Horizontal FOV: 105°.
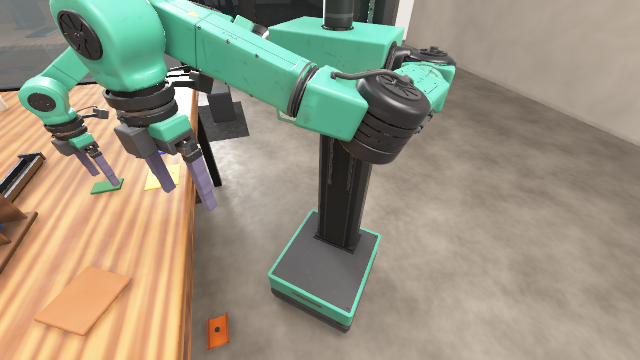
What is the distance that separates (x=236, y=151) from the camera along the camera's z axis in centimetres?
217.8

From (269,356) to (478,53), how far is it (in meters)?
4.536

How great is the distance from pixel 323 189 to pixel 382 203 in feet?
2.851

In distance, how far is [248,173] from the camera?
1.961m

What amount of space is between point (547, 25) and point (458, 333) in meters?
3.608

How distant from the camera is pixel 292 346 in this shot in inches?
43.11

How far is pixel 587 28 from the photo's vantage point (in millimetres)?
2563

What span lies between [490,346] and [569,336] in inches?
15.41

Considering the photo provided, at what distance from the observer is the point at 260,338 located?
1.115 meters

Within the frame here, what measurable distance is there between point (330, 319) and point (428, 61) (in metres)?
1.048

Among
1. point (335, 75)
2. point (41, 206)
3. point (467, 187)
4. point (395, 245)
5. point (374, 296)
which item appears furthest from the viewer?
point (467, 187)

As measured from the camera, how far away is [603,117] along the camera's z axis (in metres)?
2.584

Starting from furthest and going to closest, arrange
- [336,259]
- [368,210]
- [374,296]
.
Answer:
[368,210] → [374,296] → [336,259]

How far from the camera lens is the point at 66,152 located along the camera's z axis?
589mm

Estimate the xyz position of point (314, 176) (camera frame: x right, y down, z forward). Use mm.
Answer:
(-43, -27, 1952)

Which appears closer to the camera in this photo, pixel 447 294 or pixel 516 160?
pixel 447 294

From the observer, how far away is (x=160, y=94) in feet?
0.908

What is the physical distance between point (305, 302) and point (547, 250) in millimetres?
1488

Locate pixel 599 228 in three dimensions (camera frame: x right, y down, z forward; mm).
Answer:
(1822, 316, 1628)

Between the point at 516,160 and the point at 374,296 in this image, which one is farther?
the point at 516,160

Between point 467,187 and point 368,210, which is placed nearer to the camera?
point 368,210

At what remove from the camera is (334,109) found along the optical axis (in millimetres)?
267

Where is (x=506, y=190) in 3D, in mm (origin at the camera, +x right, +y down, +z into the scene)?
(1405, 79, 1882)
